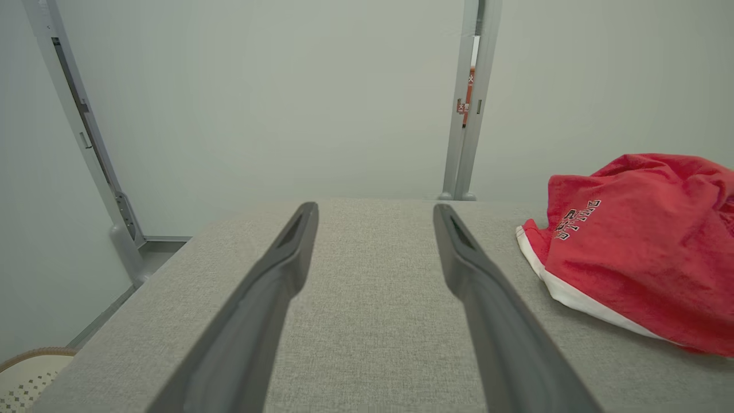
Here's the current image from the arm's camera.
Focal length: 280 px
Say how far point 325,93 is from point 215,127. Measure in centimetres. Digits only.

31.3

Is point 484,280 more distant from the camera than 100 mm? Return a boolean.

false

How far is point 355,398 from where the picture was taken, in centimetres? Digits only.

20.4

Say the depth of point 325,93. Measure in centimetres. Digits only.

69.8

